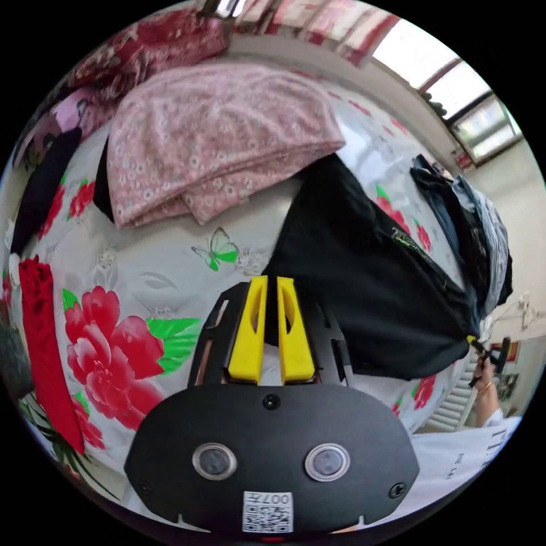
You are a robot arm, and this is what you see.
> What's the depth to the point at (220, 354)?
around 6.6 cm
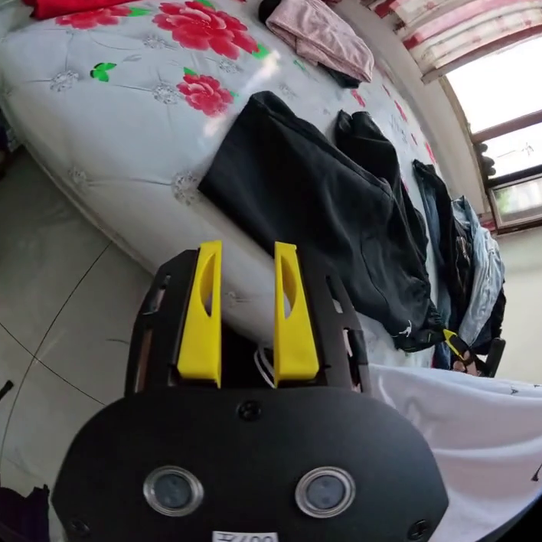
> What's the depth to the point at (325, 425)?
around 4.8 cm
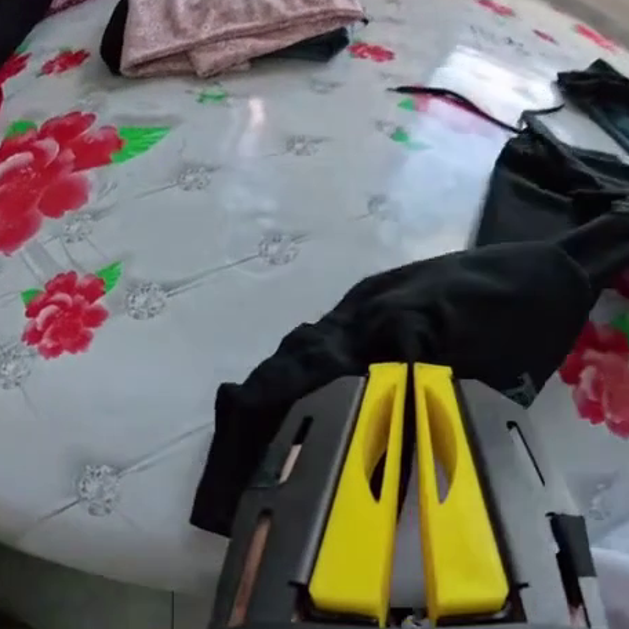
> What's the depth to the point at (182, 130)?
around 41.5 cm
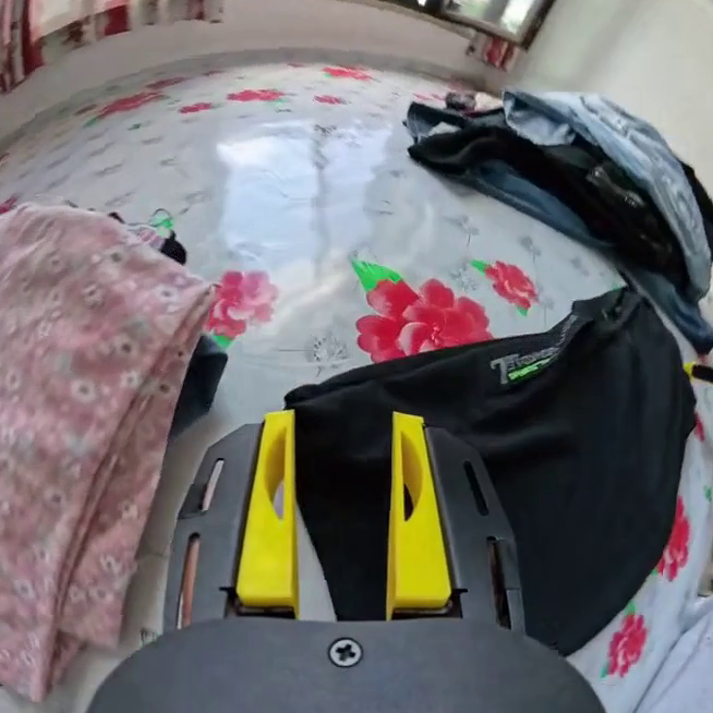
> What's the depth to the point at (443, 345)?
around 28.4 cm
